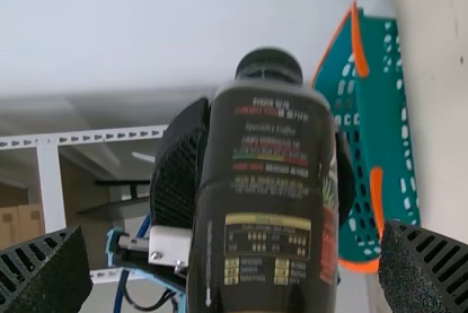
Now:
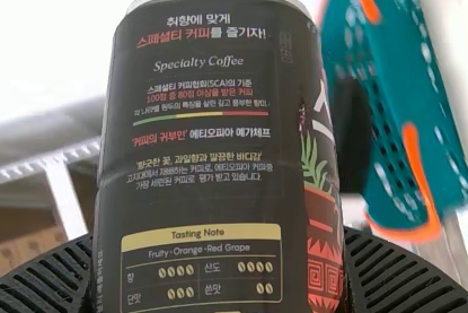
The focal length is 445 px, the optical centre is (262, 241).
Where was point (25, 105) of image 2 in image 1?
[32, 84]
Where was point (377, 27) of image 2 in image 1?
[364, 85]
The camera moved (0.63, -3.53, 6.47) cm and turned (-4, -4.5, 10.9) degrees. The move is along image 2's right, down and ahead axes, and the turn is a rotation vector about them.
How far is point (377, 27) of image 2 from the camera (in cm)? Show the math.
In image 1: (364, 85)
Lens distortion: small
Without the rotation = (364, 85) rotated by (4, 4.5, -10.9) degrees = (369, 25)
Shift in x = 369 - 377 = -8 px, too small to triangulate
Depth by eye ≈ 49.2 cm
